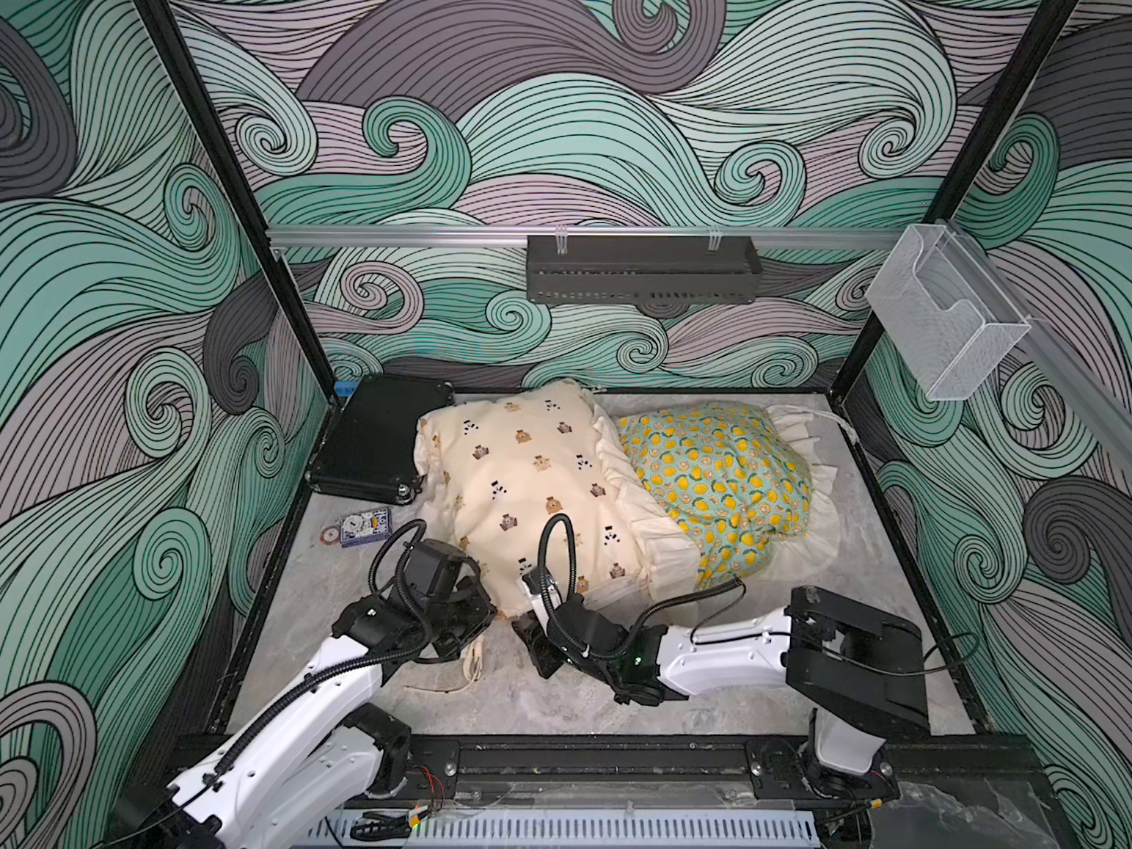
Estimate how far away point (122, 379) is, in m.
0.688
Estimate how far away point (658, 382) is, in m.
1.261
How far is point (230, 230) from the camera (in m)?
0.916
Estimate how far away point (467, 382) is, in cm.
125.4
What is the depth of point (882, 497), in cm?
110.9
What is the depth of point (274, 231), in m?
0.968
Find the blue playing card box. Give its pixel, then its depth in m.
(367, 525), 0.989 m
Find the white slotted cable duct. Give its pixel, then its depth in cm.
(700, 830), 70.9 cm
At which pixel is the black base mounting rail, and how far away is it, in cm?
(497, 768), 76.2 cm
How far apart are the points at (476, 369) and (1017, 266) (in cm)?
98.8
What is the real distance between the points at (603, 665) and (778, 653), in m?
0.224
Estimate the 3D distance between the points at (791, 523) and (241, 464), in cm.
97.6
